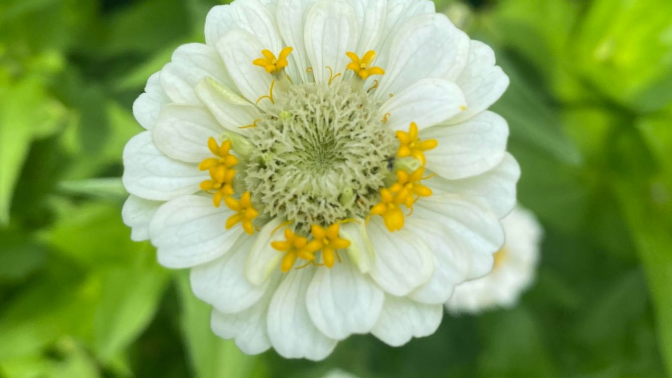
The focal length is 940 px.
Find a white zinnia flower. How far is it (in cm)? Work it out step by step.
Position in the image: (321, 164)
Edge pixels: (126, 222), (499, 116)
Size in the image = √((499 - 126)² + (222 - 116)²) = 388 px
Actual size ≈ 4.5 cm
Depth = focal length · actual size / size in the image = 940 · 4.5 / 388 = 10.9 cm
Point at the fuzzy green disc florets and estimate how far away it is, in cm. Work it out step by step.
Position in the image: (318, 156)
Edge pixels: (256, 207), (377, 108)
Size in the image = √((377 - 256)² + (207 - 108)²) = 156 px
Actual size ≈ 1.9 cm
Depth = focal length · actual size / size in the image = 940 · 1.9 / 156 = 11.4 cm
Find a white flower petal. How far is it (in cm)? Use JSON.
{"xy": [297, 13], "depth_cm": 10.9}
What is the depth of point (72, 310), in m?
0.189
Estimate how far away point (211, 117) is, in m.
0.111
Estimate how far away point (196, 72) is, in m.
0.108
